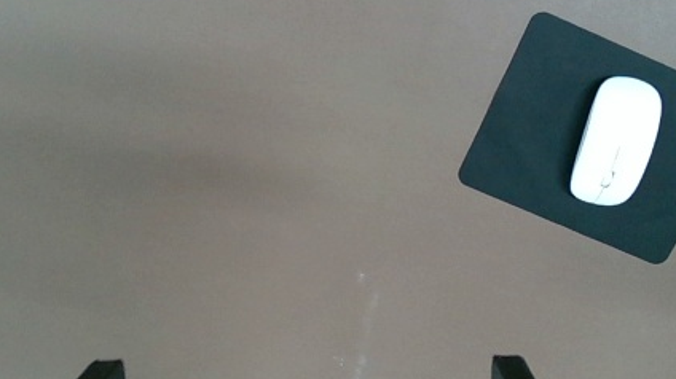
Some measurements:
Could a parallel gripper set to 4 in close around the mouse at x=614, y=139? Reply YES or NO. YES.
